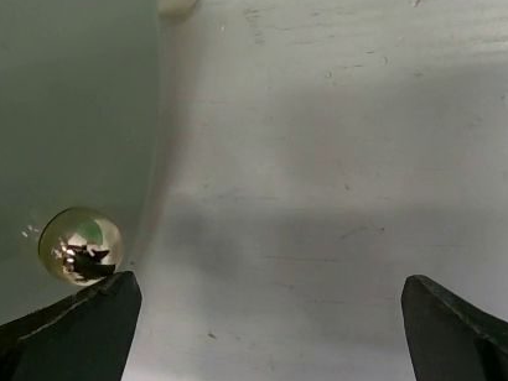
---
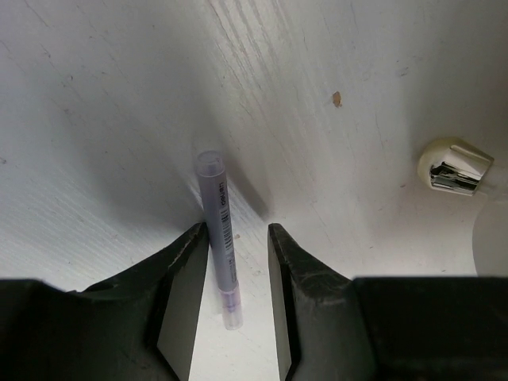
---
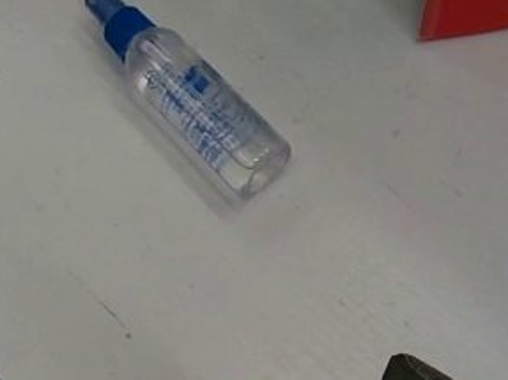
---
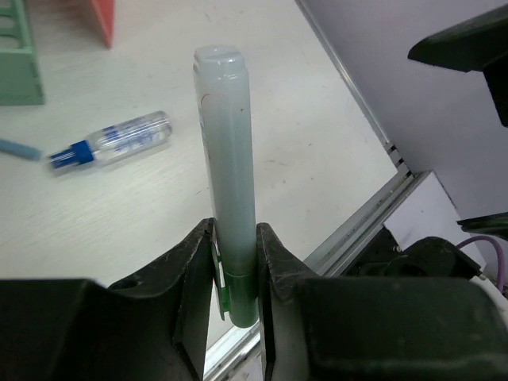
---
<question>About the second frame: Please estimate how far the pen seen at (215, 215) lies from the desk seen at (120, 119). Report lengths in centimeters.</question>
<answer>Approx. 5.7 centimeters.</answer>
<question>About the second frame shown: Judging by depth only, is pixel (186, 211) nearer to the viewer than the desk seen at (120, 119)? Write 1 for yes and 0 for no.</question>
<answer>0</answer>
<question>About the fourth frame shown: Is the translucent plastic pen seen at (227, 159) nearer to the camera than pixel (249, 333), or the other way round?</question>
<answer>The translucent plastic pen seen at (227, 159).</answer>
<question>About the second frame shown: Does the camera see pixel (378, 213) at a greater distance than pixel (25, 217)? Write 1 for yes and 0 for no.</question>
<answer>1</answer>
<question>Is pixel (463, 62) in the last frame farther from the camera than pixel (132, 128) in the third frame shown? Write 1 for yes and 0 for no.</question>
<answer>0</answer>
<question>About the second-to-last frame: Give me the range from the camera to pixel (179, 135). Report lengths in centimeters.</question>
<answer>Approx. 33.6 centimeters.</answer>
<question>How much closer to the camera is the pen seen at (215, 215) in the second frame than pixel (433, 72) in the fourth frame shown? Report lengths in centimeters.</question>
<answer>37.2 centimeters.</answer>
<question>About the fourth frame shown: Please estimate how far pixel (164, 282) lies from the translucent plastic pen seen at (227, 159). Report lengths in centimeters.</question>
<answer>Approx. 4.0 centimeters.</answer>
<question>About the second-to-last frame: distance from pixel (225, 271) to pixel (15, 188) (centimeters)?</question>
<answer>Approx. 10.6 centimeters.</answer>
